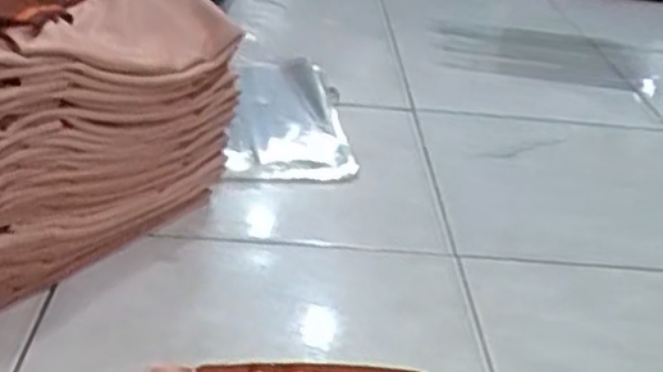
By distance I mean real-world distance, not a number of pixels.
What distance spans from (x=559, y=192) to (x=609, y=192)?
6.8cm

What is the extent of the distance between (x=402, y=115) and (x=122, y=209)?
1.663 ft

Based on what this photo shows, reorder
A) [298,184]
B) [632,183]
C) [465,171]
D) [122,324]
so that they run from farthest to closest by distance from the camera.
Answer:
1. [465,171]
2. [632,183]
3. [298,184]
4. [122,324]

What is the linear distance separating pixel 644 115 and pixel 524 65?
29.4 cm

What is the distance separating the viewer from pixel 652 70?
1.914m

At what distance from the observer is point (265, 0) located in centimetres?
202.4

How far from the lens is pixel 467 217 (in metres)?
1.185

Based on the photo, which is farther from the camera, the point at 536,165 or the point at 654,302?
the point at 536,165

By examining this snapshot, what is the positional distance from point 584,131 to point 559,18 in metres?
0.981

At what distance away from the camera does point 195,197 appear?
93.7cm

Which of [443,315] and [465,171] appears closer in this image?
[443,315]

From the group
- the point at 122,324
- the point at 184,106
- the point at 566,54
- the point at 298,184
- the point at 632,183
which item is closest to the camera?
the point at 122,324

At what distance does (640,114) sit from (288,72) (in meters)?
0.572

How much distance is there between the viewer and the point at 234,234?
92.9 centimetres

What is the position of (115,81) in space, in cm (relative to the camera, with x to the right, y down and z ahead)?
(-19.3, -9.4, 75.1)

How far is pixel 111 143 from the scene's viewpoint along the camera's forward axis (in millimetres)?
790

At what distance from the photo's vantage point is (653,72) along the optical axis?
1.894 metres

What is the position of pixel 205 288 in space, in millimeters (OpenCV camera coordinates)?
(-123, 100, 830)

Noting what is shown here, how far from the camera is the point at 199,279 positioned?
0.837m

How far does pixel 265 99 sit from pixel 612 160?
0.500 metres

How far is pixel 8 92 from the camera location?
2.124 feet

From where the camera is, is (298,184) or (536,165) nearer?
(298,184)

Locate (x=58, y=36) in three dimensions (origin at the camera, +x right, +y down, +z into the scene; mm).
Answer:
(-229, -125, 701)
